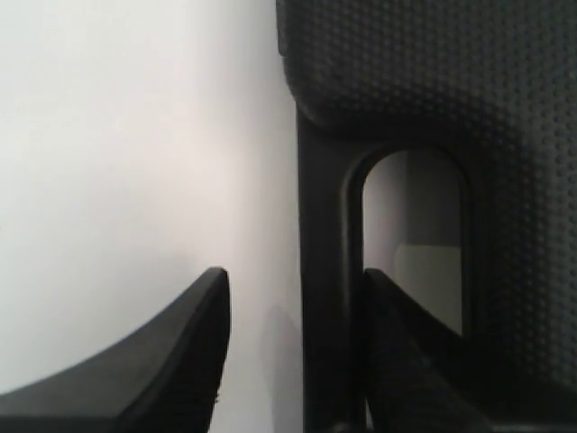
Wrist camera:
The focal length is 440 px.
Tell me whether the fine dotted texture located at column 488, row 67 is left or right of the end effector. right
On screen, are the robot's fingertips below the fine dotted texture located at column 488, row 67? yes
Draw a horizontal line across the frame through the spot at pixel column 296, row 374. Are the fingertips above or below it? above
